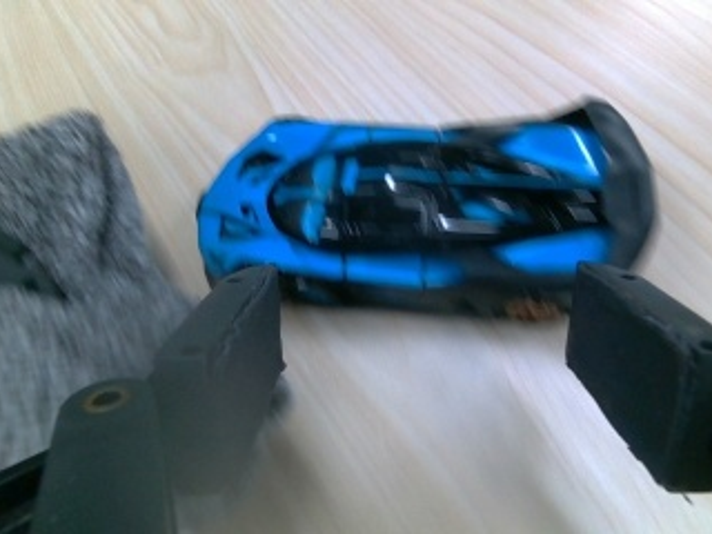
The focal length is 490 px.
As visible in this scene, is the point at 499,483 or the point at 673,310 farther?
the point at 499,483

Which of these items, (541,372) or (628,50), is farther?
(628,50)

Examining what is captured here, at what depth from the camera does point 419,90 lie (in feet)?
0.691

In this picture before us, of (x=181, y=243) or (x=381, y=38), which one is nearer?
(x=181, y=243)

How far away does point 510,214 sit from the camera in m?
0.144

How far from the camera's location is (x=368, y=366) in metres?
0.162

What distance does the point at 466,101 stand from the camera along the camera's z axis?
0.665 ft

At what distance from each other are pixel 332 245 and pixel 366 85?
3.84 inches

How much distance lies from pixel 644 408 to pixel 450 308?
84 mm

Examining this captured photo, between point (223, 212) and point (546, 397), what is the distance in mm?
125

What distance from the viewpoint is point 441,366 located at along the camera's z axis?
15.7 cm

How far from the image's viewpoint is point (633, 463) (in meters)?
0.134

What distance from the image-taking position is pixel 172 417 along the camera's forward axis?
68 mm

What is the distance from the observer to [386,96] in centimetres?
21.2

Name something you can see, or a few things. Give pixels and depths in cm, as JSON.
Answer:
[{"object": "car", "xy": [414, 219], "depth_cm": 14.9}, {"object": "cloth", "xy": [18, 301], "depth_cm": 12.7}]

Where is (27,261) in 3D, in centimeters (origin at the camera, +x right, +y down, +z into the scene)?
(-8.3, -0.1, 12.7)

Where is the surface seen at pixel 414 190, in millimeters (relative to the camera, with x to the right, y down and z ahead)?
(19, -24, 151)

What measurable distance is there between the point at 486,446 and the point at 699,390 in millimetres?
89
